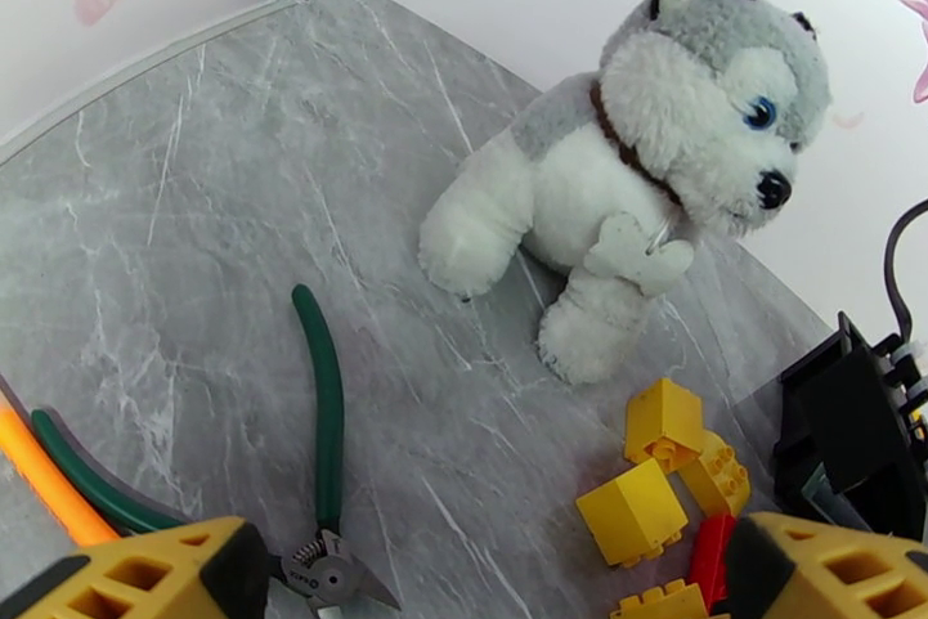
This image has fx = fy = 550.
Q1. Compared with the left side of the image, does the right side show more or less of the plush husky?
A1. more

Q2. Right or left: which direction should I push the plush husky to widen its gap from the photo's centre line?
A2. right

